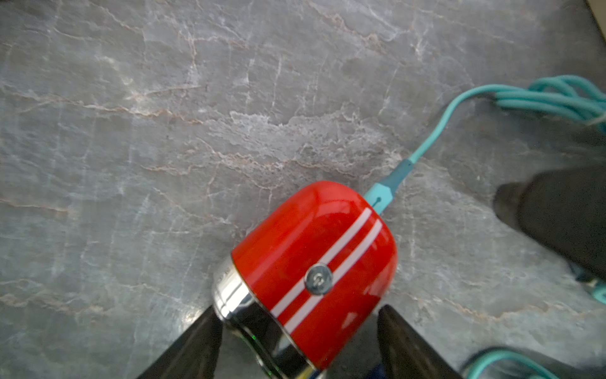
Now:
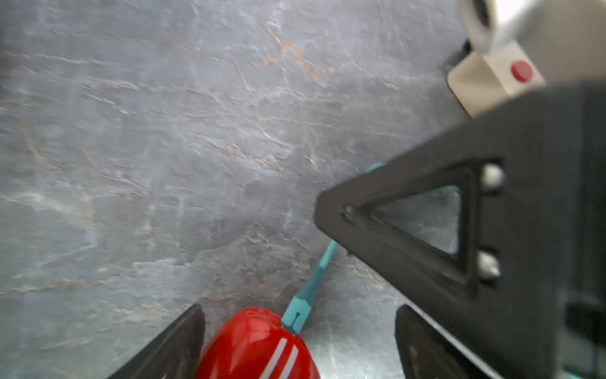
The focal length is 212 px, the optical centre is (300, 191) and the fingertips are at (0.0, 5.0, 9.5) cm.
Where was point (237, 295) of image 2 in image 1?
[326, 167]
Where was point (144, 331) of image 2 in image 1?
[236, 177]
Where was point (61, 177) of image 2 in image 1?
[169, 13]
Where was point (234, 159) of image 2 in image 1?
[337, 31]
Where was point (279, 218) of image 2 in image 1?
[376, 102]
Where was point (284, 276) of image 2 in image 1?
[374, 161]
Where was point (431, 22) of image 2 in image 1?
out of view
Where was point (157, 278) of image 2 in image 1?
[252, 131]
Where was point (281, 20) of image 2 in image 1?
out of view
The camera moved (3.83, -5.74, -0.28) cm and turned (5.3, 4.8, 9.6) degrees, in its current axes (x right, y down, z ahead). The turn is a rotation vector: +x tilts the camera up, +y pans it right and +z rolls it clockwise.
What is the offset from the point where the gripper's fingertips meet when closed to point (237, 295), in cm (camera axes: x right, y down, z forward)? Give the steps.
Match in image 1: (326, 167)
Lens distortion: small, but non-square pixels can throw off triangulation
Depth ~ 11.9 cm
Right of the camera ~ -3.5 cm
Down from the camera ~ 5.4 cm
From the fingertips = (right, down, depth) - fingertips = (-3.5, 5.4, 11.9) - (0.0, 5.0, 9.5) = (-3.5, 0.4, 2.4) cm
Is that point where the fingertips would close? no
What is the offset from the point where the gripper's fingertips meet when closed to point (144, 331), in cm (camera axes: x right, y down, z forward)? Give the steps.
Match in image 1: (236, 177)
Lens distortion: small, but non-square pixels can throw off triangulation
Depth ~ 10.8 cm
Right of the camera ~ -8.0 cm
Down from the camera ~ 6.7 cm
From the fingertips = (right, down, depth) - fingertips = (-8.0, 6.7, 10.8) - (0.0, 5.0, 9.5) = (-8.0, 1.7, 1.3) cm
Is that point where the fingertips would close? no
